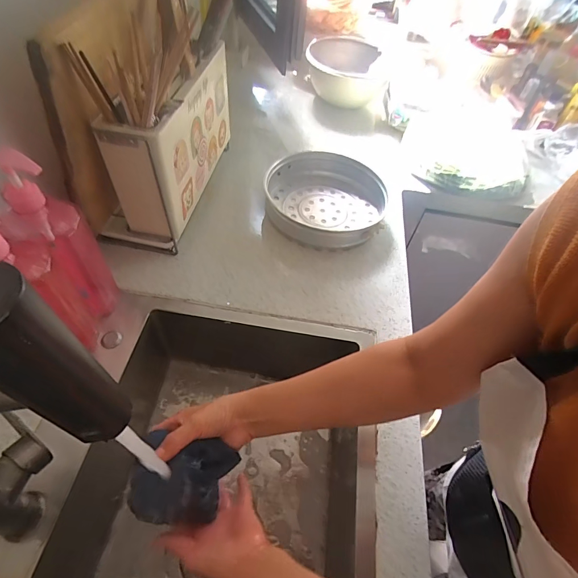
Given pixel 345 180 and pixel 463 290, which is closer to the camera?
pixel 345 180

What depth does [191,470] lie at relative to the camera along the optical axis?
0.393 metres

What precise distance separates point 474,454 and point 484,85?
983mm

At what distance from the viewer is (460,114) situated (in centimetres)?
98.6

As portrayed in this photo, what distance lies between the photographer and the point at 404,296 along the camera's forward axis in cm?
66.0

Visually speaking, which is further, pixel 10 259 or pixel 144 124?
pixel 144 124

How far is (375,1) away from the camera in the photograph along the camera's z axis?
1.075m

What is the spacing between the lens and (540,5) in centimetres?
102.8

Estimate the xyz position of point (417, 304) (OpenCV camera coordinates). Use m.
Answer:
(0.724, 0.085, 2.039)

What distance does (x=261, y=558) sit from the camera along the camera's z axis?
14.97 inches

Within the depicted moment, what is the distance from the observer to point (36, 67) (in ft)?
1.284

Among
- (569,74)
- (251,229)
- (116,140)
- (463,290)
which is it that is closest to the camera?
(116,140)

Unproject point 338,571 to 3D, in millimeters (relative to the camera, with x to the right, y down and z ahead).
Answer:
(79, 447, 574)

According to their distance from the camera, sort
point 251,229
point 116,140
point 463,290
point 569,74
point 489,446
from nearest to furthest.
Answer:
point 489,446, point 116,140, point 251,229, point 569,74, point 463,290

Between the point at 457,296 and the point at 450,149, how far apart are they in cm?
115.9

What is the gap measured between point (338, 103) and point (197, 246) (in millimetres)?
626

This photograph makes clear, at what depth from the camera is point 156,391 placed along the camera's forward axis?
743mm

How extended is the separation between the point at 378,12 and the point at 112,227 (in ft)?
3.408

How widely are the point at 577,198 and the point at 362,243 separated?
0.492m

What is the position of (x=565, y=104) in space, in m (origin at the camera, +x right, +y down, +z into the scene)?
(0.711, -0.475, 0.933)

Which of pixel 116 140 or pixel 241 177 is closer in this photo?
pixel 116 140

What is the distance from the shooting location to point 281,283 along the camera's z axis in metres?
0.661

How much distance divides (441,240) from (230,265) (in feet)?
4.947
